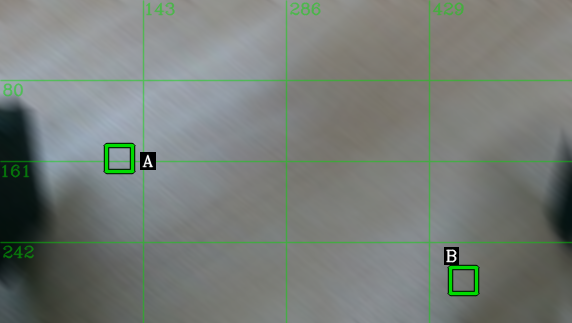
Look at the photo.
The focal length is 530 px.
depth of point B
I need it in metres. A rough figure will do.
0.10
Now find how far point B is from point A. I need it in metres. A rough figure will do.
0.07
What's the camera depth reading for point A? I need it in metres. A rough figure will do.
0.10
